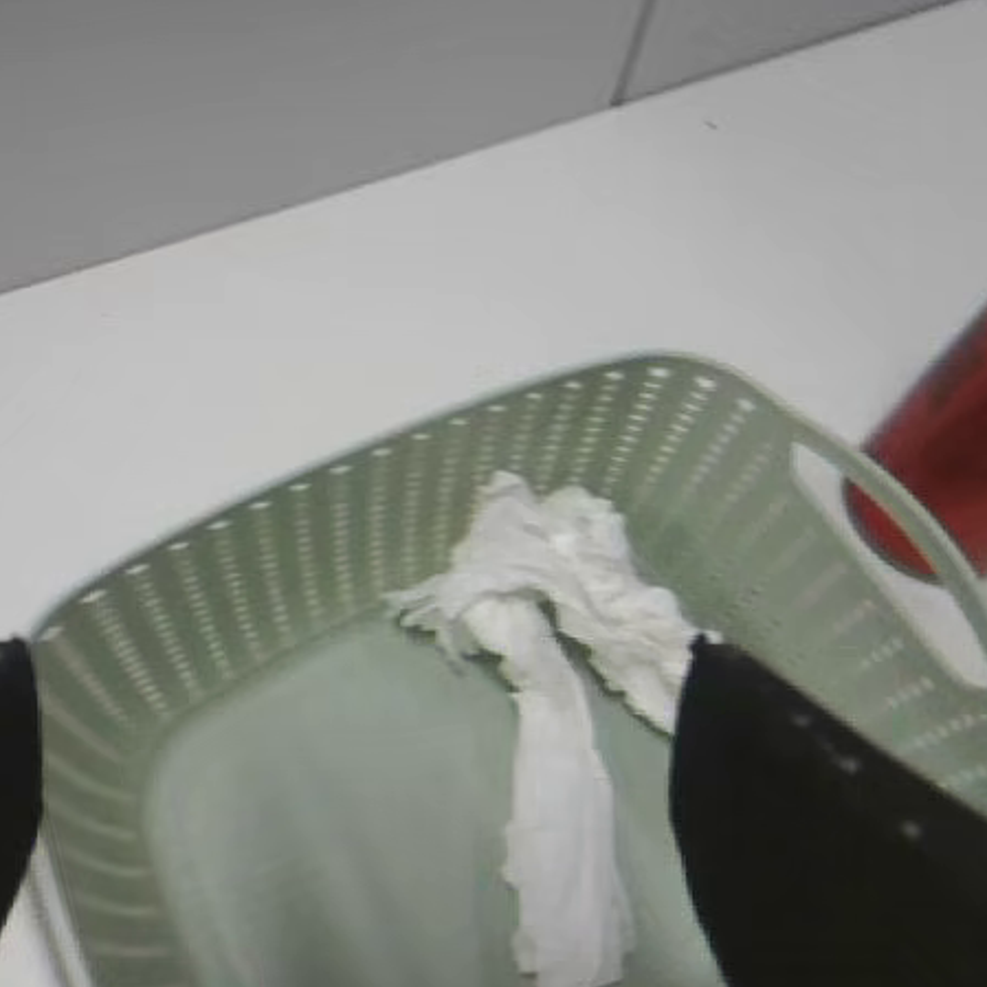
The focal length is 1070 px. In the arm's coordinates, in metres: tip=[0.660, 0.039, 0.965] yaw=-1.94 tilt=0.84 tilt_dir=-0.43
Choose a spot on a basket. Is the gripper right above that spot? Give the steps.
Basket: at (278, 781)
Spot straight below the gripper: (289, 893)
Gap right in the image ≈ -0.004 m
Gap up in the image ≈ 0.030 m
Image right, in the arm's axes = (cos(yaw), sin(yaw)) = (cos(-1.94), sin(-1.94)) = (-0.361, -0.933)
Image up, in the arm's axes = (-sin(yaw), cos(yaw)) = (0.933, -0.361)
Move = gap right × image right + gap up × image up = -0.004 × (-0.361, -0.933) + 0.030 × (0.933, -0.361) = (0.029, -0.007) m
Goal = tip + move = (0.660, 0.039) + (0.029, -0.007) = (0.689, 0.032) m
Length of the move = √(0.029² + (-0.007)²) = 0.030 m
Lined up (within 0.02 m)? 0.030 ≥ 0.02, so no
